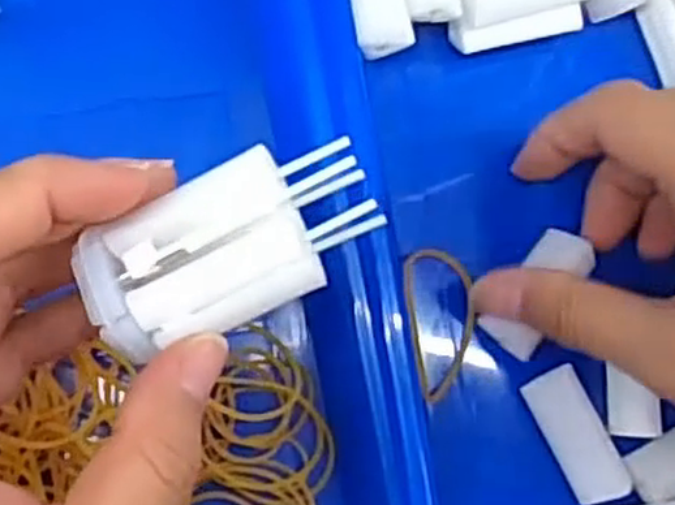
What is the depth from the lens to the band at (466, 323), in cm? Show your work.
Opposite edges: (427, 248), (444, 399)
Real size across the line of sight ≈ 5.4 cm
Apparent size = sqrt((444 - 427)^2 + (399 - 248)^2) = 152 px
Focal length ≈ 920 px
Distance from the camera = focal length * real size / apparent size = 920 * 5.4 / 152 = 32.7 cm
